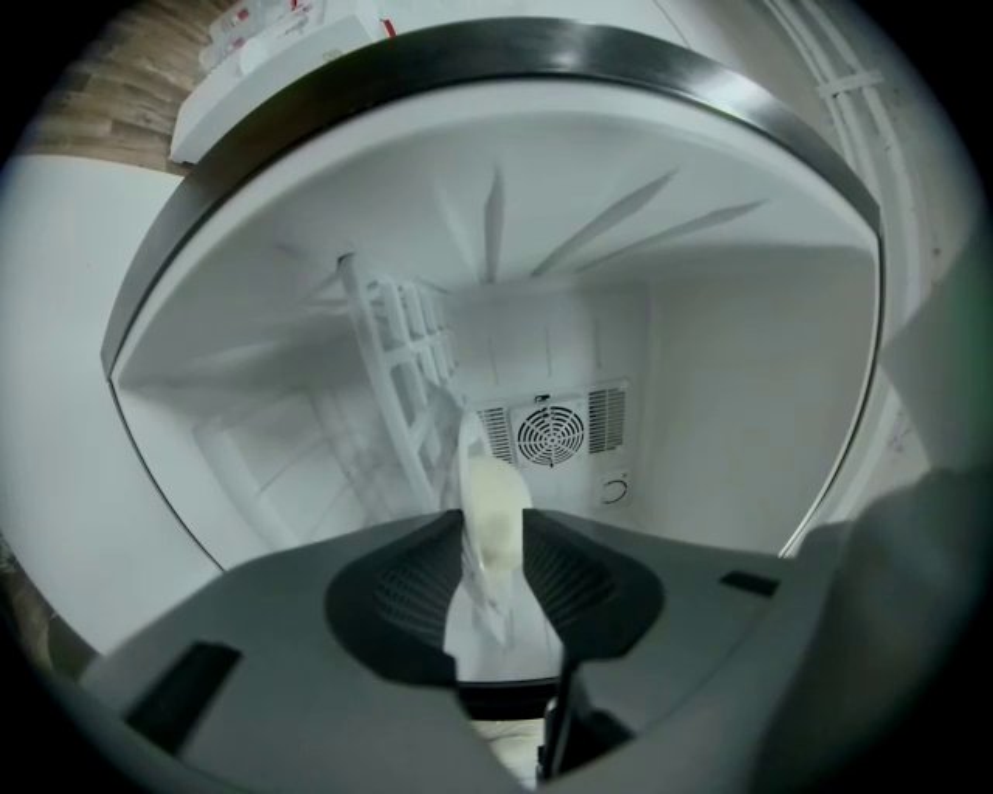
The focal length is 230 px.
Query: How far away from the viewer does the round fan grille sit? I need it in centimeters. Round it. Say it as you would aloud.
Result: Twenty-six centimetres
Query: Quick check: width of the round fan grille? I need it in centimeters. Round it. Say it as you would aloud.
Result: Eight centimetres
